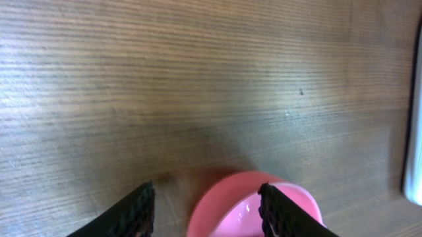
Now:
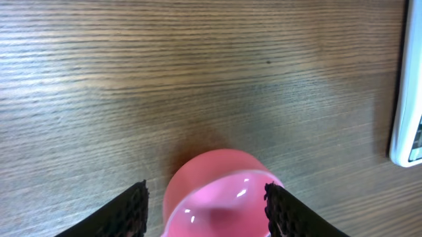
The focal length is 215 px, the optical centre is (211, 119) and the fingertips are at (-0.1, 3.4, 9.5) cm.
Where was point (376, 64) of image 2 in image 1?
[392, 101]
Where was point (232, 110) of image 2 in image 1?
[264, 141]
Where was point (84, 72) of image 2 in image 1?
[114, 92]
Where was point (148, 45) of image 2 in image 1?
[186, 67]
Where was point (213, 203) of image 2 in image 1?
out of view
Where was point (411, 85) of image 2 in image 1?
out of view
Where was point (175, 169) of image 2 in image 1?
[196, 200]
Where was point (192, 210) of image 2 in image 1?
out of view
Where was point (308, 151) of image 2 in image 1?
[333, 186]
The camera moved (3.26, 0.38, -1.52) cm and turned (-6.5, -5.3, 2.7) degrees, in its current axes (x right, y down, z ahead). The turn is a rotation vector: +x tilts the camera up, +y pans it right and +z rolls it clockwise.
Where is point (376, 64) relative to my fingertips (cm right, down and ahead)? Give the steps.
Same point in image 1: (392, 101)
Lens distortion: small
Without the rotation = (392, 101) rotated by (6.5, 5.3, -2.7) degrees = (431, 63)
Parallax in x = 431 - 376 = 55 px
Pixels from centre = 431 - 211 = 220 px
Depth = (focal length · move right - pixels from centre · move ahead) / parallax = (215 · 3.26 - 220 · (-1.52)) / 55 = (700.9 - (-334.4)) / 55 = 1035.3 / 55 = 18.8 cm
Right of the camera ≈ 14.7 cm
Down from the camera ≈ -4.9 cm
Offset = (right, down, depth) - fingertips = (14.7, -4.9, 18.8) - (-0.1, 3.4, 9.5) = (14.8, -8.3, 9.3) cm
Between the fingers? no
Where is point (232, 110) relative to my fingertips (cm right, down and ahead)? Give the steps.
Same point in image 1: (264, 141)
Lens distortion: small
Without the rotation = (264, 141) rotated by (6.5, 5.3, -2.7) degrees = (286, 114)
Parallax in x = 286 - 232 = 54 px
Pixels from centre = 286 - 211 = 75 px
Depth = (focal length · move right - pixels from centre · move ahead) / parallax = (215 · 3.26 - 75 · (-1.52)) / 54 = (700.9 - (-114)) / 54 = 814.9 / 54 = 15.1 cm
Right of the camera = (x - centre x) · depth / focal length = (232 - 211) · 15.1 / 215 = 1.5 cm
Down from the camera = (y - centre y) · depth / focal length = (110 - 119) · 15.1 / 215 = -0.6 cm
Offset = (right, down, depth) - fingertips = (1.5, -0.6, 15.1) - (-0.1, 3.4, 9.5) = (1.6, -4.0, 5.6) cm
Between the fingers? no
